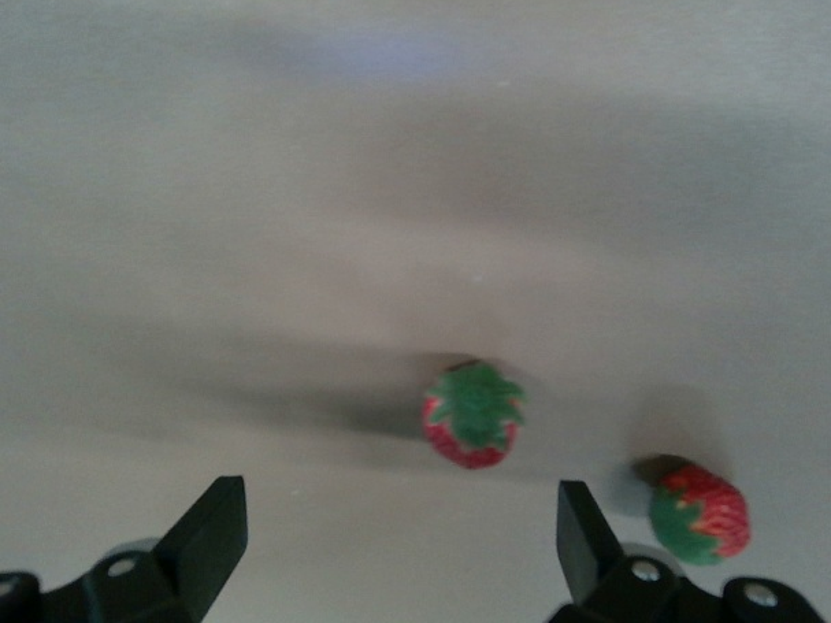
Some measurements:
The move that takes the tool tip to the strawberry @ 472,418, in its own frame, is 0.020 m right, 0.024 m up and 0.003 m back.
